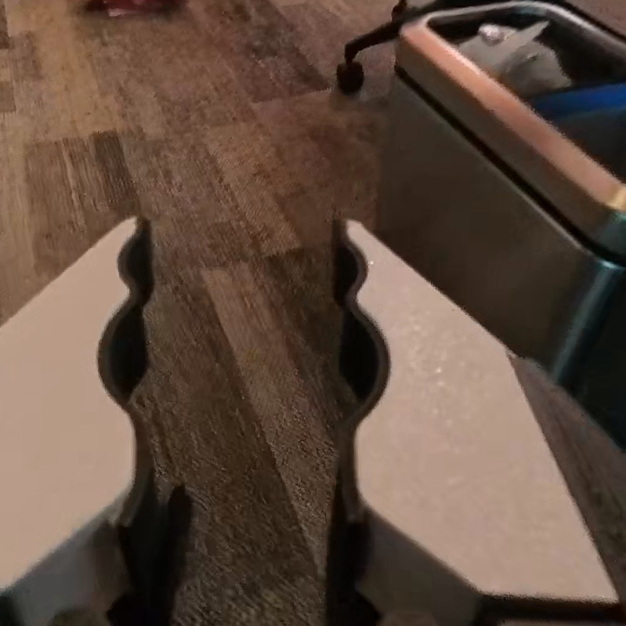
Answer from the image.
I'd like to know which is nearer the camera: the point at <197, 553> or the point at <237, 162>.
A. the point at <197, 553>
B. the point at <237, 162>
A
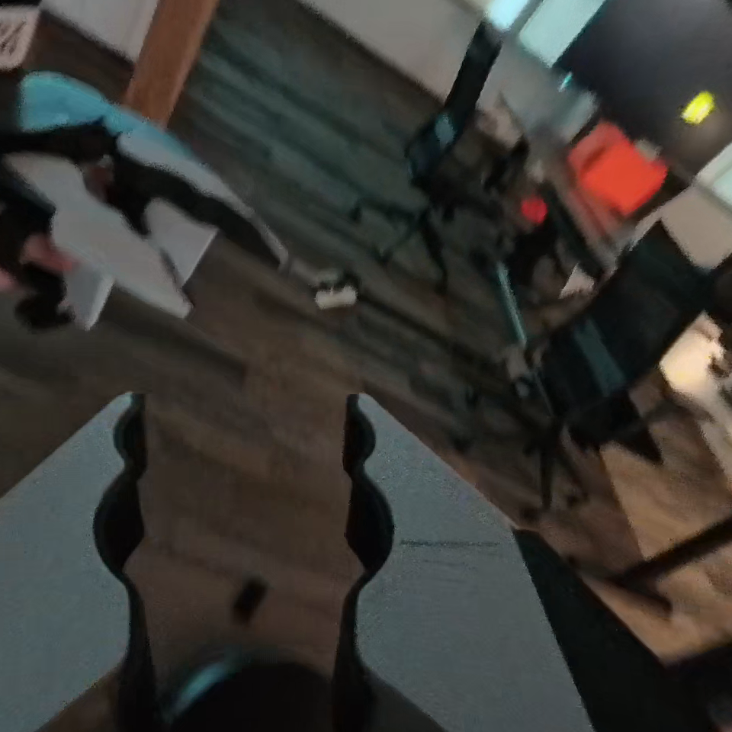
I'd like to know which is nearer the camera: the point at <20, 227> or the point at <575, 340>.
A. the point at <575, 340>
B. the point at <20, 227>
B
